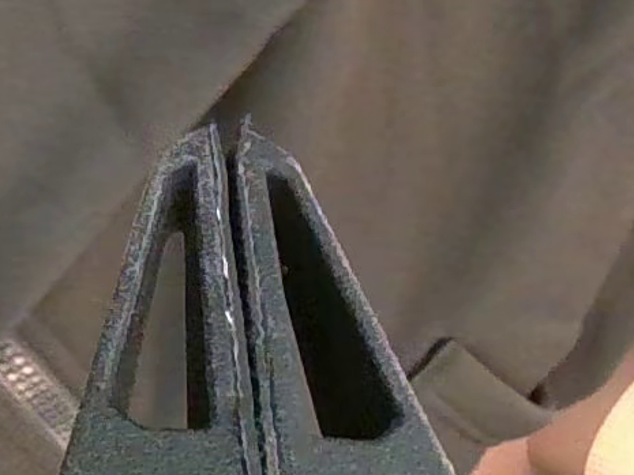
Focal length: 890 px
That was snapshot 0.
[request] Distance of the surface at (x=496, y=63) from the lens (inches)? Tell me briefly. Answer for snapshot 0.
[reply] 12.7 in.
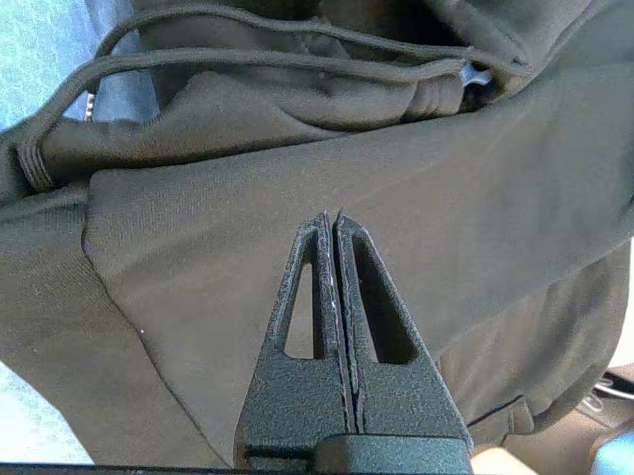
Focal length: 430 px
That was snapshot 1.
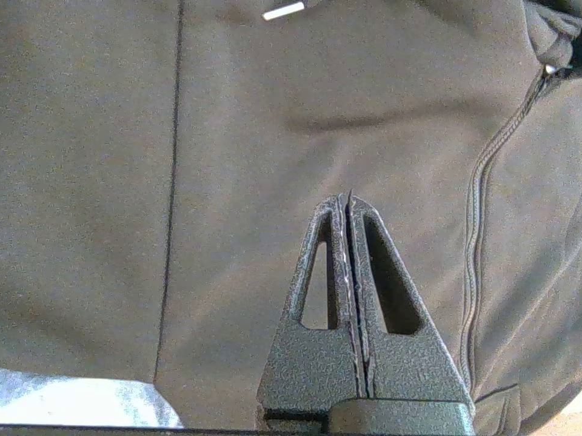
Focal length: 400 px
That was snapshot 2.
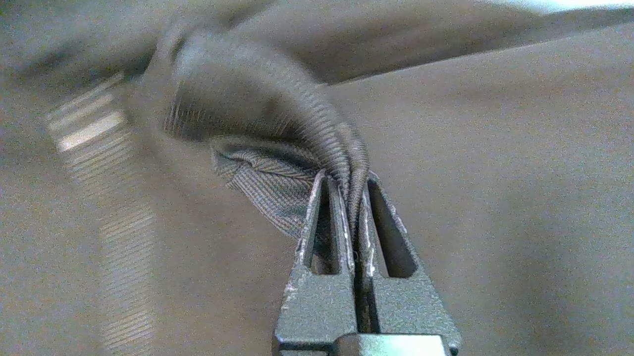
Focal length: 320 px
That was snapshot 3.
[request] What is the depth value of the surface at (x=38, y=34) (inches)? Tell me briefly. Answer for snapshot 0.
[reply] 7.3 in, roughly.
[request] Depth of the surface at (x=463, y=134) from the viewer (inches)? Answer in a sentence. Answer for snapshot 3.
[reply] That's 6.8 in.
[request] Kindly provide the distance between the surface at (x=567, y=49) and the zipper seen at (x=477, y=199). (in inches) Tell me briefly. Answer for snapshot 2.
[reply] roughly 4.9 in
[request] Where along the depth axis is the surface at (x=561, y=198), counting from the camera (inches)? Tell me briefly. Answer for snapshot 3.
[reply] 6.5 in from the camera.
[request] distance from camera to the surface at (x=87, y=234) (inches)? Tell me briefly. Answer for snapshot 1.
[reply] Looks like 6.0 in.
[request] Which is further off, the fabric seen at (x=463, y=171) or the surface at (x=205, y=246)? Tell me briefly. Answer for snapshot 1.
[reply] the fabric seen at (x=463, y=171)
